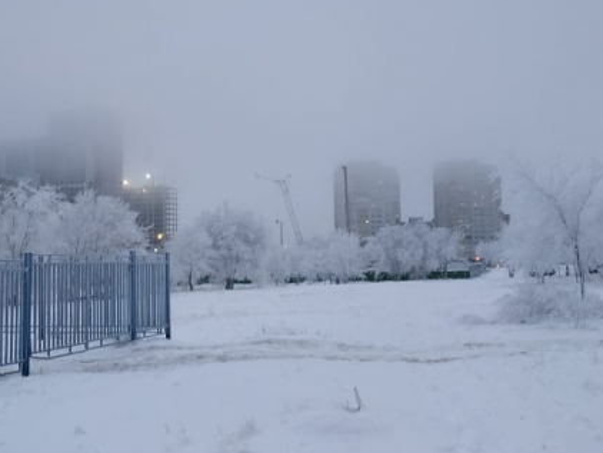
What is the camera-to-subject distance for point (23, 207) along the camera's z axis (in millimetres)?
50587

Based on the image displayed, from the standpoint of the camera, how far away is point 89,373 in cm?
1200

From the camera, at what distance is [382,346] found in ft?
51.3

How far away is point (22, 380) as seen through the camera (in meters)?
11.4

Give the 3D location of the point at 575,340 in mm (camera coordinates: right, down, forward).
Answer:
(6024, 2531, 15710)

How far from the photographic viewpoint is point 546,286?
21.6 meters

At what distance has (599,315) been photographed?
21076 millimetres

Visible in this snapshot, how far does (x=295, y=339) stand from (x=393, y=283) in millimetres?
53689

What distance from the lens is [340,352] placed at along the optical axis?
14463mm

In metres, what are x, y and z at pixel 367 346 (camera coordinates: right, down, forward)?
(1.46, 2.69, 15.59)

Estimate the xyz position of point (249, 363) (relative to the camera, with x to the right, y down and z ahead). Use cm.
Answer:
(-96, 249, 1252)

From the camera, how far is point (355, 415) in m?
8.09

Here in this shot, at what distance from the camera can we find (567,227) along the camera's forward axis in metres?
29.8
